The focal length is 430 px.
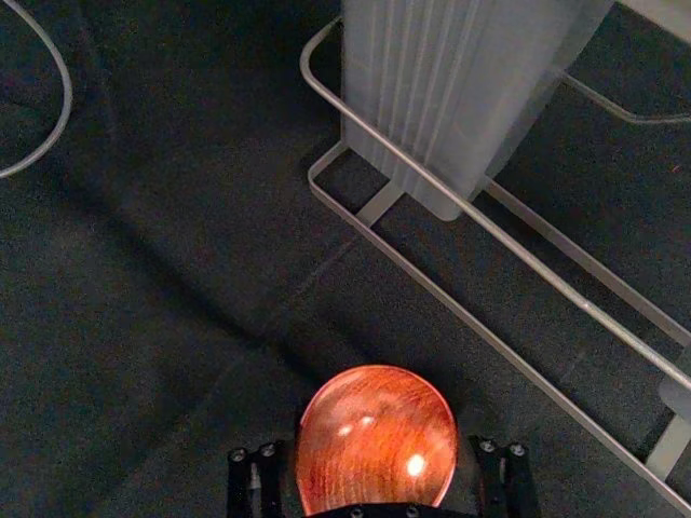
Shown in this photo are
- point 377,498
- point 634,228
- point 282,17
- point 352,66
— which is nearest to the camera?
point 352,66

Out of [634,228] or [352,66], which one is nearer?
[352,66]

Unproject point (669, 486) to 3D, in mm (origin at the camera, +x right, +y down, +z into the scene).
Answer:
(137, 95, 178)

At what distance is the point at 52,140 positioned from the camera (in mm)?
233

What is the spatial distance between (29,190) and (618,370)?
12.13 inches

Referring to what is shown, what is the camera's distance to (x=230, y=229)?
21.7cm

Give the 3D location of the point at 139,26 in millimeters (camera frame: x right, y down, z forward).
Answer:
(-126, -144, 260)

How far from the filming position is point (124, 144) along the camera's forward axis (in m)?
0.233

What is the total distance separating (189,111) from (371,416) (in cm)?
19.1

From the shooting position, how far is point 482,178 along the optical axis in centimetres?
14.6

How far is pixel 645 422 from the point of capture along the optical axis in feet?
0.613

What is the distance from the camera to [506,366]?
0.195 m

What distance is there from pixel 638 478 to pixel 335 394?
0.135 metres

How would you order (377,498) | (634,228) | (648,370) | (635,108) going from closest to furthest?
(377,498), (648,370), (634,228), (635,108)

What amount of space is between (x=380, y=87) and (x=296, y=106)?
0.380 feet

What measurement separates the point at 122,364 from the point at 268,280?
3.04 inches

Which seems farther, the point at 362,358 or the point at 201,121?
the point at 201,121

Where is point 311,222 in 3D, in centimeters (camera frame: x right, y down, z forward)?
(-1.7, -1.9, 21.9)

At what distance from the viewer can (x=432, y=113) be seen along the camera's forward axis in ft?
0.422

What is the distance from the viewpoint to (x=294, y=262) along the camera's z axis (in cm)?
21.1

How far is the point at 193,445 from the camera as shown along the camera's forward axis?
0.184 metres

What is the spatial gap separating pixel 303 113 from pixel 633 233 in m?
0.186

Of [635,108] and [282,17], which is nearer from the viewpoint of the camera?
[635,108]
